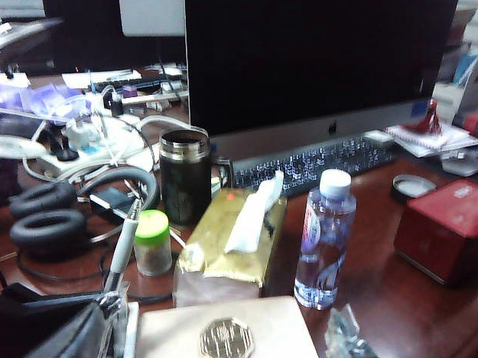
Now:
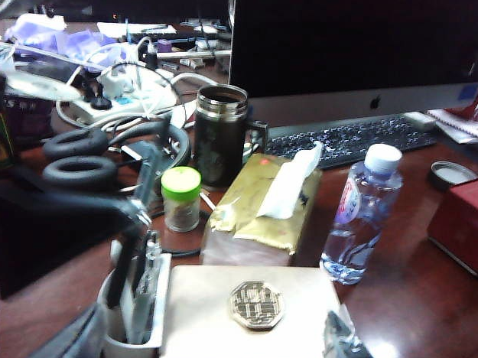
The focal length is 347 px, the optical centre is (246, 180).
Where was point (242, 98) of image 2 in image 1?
[204, 137]
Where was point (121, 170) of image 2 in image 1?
[91, 220]
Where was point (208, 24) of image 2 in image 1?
[172, 66]
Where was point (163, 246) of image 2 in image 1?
[135, 294]
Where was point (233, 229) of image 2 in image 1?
[202, 268]
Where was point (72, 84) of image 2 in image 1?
[37, 140]
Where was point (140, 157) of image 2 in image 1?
[109, 205]
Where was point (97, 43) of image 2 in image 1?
[61, 96]
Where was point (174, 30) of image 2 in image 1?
[139, 75]
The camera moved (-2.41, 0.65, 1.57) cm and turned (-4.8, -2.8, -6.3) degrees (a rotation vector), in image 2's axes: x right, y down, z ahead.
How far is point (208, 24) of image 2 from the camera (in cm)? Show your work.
Same point in image 1: (172, 66)
Lens distortion: small
Without the rotation = (172, 66) rotated by (4.8, 2.8, 6.3) degrees = (202, 27)
Shift in x = 202 - 208 = -6 px, too small to triangulate
Depth by eye ≈ 112.6 cm
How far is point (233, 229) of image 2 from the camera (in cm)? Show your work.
Same point in image 1: (202, 268)
Lens distortion: small
Without the rotation = (202, 268) rotated by (4.8, 2.8, 6.3) degrees = (212, 233)
Shift in x = 212 - 233 = -21 px
Pixels from centre = 212 - 246 = -34 px
Depth = (focal length · move right - pixels from centre · move ahead) / shift = (347 · (-2.41) - (-34) · 1.57) / (-21) = (-836.27 - (-53.38)) / (-21) = -782.89 / (-21) = 37.3 cm
